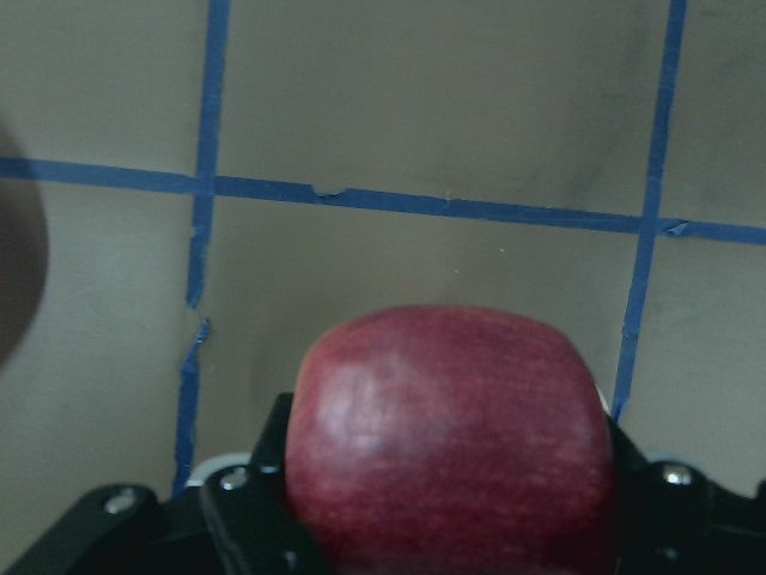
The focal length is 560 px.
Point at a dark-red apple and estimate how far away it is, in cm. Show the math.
Position in the image: (450, 448)
Endpoints: (287, 440), (609, 440)
Apparent span = 609 - 287 = 322 px
Real span ≈ 6.7 cm
Distance from the camera = focal length · real span / apparent span = 560 · 6.7 / 322 = 11.7 cm
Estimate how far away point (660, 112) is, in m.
0.310
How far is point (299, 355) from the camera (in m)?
0.300
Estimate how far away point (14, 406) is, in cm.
28.3
